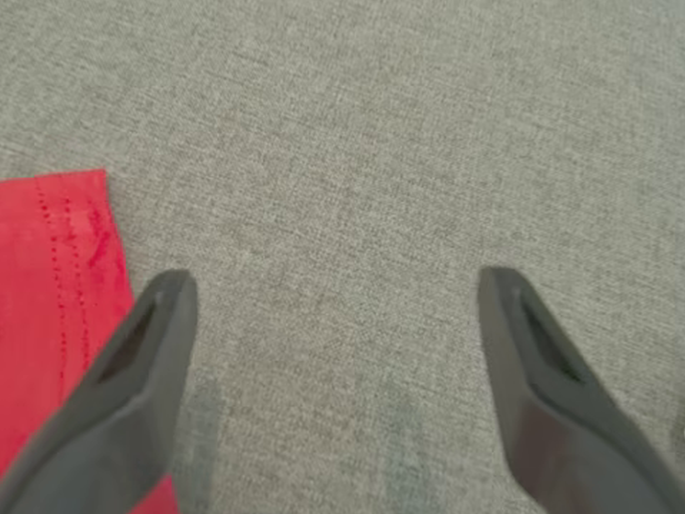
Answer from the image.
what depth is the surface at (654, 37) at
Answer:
about 25.2 cm
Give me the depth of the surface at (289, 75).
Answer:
about 20.8 cm
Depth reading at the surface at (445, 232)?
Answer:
about 19.7 cm
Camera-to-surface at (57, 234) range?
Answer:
about 16.4 cm
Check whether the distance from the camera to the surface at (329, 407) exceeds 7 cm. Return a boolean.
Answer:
true
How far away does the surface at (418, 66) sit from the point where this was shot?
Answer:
about 22.0 cm
